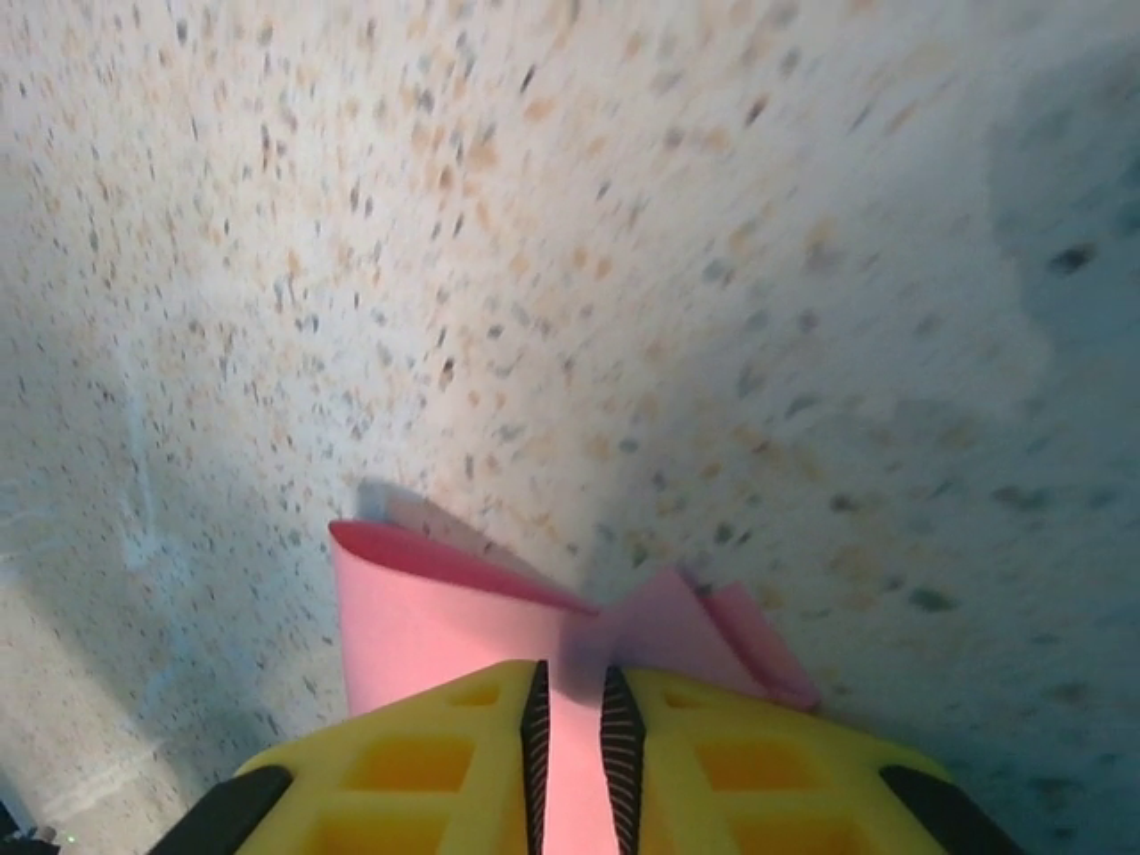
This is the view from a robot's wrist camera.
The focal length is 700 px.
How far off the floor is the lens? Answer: 6.7cm
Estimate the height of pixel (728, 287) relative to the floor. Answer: 0.0cm
